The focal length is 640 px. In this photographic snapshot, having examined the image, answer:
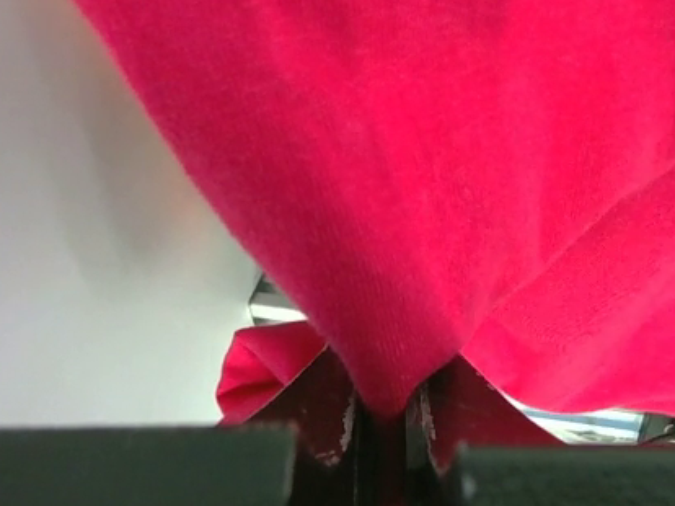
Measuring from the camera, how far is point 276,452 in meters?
0.035

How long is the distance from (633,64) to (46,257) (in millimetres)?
168

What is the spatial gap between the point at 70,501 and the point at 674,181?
144mm

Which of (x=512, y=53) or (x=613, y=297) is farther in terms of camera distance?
(x=613, y=297)

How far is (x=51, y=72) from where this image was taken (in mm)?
189

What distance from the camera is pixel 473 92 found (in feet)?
0.363

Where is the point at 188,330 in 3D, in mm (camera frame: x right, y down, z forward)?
(-65, 34, 292)

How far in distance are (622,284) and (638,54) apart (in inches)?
2.49

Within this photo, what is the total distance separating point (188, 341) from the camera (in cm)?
29.4

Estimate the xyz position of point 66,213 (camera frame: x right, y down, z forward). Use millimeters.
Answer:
(-83, -12, 204)

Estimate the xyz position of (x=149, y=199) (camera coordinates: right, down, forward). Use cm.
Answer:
(-7.0, -2.0, 24.6)

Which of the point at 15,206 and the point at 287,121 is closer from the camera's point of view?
the point at 287,121

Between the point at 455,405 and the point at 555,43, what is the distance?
2.77 inches

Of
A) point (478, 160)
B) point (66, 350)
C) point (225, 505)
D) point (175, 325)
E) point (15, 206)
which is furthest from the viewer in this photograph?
point (175, 325)

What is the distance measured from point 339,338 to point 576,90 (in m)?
0.067

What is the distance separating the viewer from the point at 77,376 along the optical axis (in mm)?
221

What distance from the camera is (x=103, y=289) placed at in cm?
22.8

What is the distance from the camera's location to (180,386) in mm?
291

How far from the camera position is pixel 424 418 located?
0.260 ft

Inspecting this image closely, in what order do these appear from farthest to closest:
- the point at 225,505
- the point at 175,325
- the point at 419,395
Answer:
the point at 175,325
the point at 419,395
the point at 225,505

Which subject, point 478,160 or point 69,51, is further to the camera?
point 69,51

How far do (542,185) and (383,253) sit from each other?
0.042 meters

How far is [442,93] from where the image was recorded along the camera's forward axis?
0.108 metres
